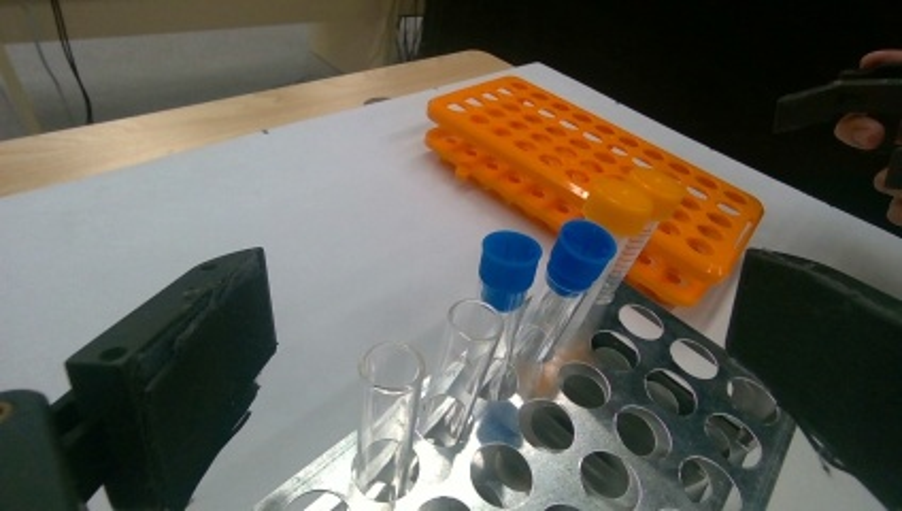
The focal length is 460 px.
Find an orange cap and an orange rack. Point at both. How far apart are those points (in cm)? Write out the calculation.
Orange cap: pixel (617, 207), depth ≈ 14.8 cm
Orange rack: pixel (524, 143), depth ≈ 34.3 cm
Gap across the image ≈ 6.8 cm
Depth gap = 34.3 - 14.8 = 19.5 cm
Distance = sqrt(gap across the image^2 + depth gap^2) = sqrt(6.8^2 + 19.5^2) = 20.7 cm
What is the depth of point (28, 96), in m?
1.171
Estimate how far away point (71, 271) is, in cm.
24.4
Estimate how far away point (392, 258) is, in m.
0.297
